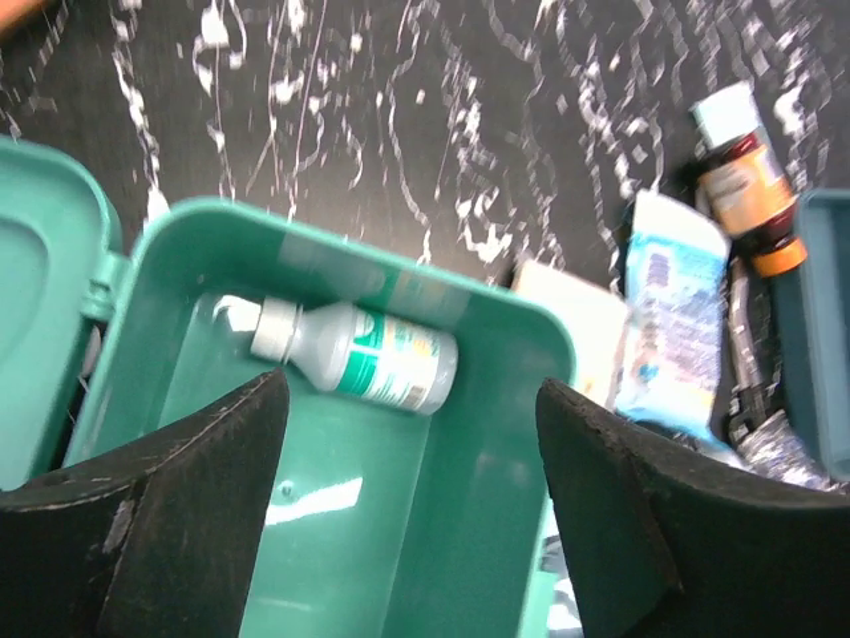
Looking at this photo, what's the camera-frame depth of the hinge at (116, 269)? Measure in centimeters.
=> About 16.6 cm
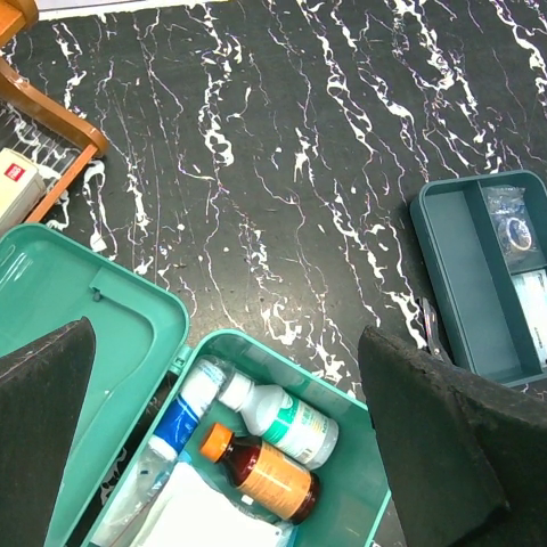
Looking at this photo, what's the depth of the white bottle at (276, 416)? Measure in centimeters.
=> About 36.0 cm
